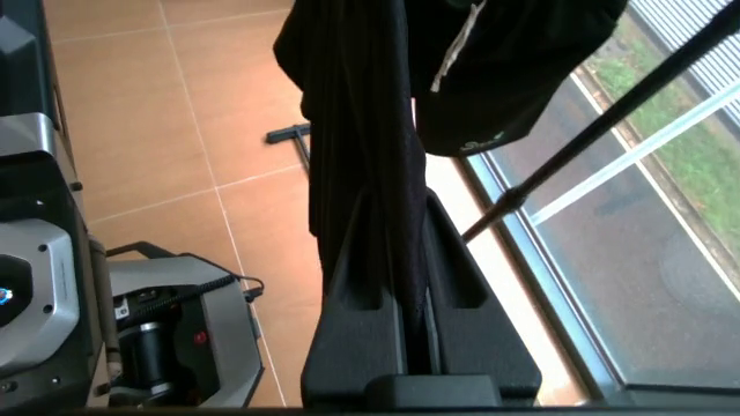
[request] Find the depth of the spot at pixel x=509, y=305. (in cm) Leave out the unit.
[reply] 132
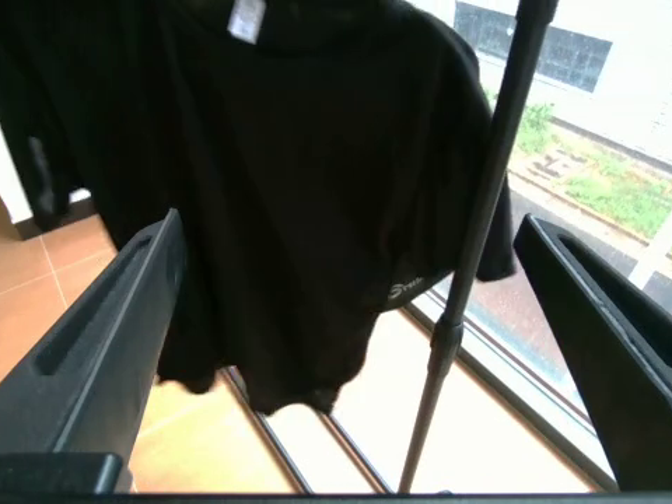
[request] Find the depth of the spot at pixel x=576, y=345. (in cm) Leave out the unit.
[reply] 12
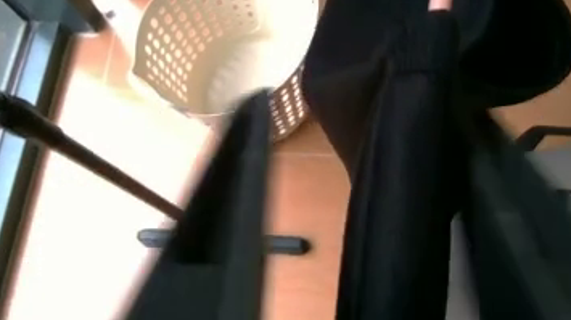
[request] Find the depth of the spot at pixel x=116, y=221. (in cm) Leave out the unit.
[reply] 133
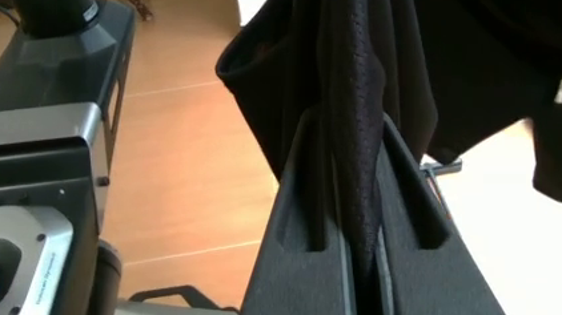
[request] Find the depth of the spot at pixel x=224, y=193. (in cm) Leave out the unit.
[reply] 139
